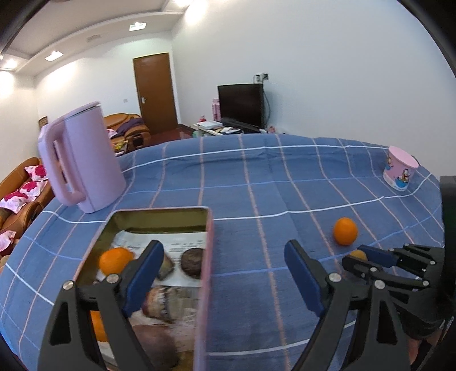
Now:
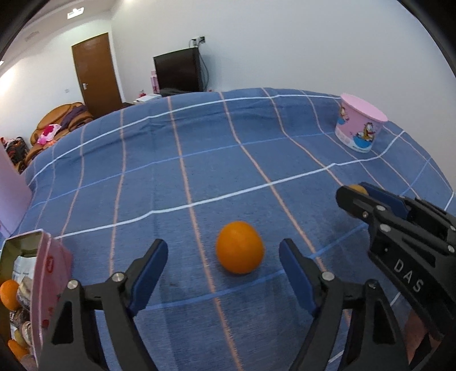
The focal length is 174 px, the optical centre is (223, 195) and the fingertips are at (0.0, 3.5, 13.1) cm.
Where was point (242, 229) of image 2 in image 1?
[349, 221]
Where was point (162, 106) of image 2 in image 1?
[274, 141]
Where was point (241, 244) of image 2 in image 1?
[350, 227]
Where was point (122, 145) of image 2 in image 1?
[243, 163]
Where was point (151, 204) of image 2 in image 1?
[285, 207]
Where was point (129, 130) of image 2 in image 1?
[249, 153]
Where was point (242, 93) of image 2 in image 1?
[325, 141]
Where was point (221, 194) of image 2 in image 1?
[325, 207]
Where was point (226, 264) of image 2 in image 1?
[341, 240]
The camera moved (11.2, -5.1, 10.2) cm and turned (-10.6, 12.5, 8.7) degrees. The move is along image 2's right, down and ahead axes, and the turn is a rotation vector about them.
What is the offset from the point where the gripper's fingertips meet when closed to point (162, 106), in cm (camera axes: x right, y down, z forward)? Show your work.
Same point in image 1: (274, 141)
Lens distortion: too large to triangulate
Depth by eye ≈ 25.2 cm
Right of the camera ≈ -10.1 cm
Down from the camera ≈ -14.9 cm
Offset = (right, down, depth) - fingertips = (-10.1, -14.9, 25.2) - (0.0, 3.5, 13.1) = (-10.1, -18.4, 12.1) cm
Between the fingers? no
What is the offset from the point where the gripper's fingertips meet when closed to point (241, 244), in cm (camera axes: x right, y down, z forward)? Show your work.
Same point in image 1: (350, 227)
Lens distortion: large, but it has little effect on this depth
With the camera's turn undone = (350, 227) rotated by (10.6, -12.5, -8.7) degrees = (299, 178)
Shift in y = 178 - 244 = -66 px
Pixels from centre = 178 - 195 = -17 px
Depth = (focal length × move down - pixels from centre × move ahead) / shift = (174 × (-5.1) - (-17) × 10.2) / (-66) = (-887.4 - (-173.4)) / (-66) = -714 / (-66) = 10.8 cm
Right of the camera = (x - centre x) × depth / focal length = (241 - 223) × 10.8 / 174 = 1.1 cm
Down from the camera = (y - centre y) × depth / focal length = (244 - 195) × 10.8 / 174 = 3.0 cm
Offset = (right, down, depth) - fingertips = (1.1, 3.0, 10.8) - (0.0, 3.5, 13.1) = (1.1, -0.5, -2.3) cm
Between the fingers? yes
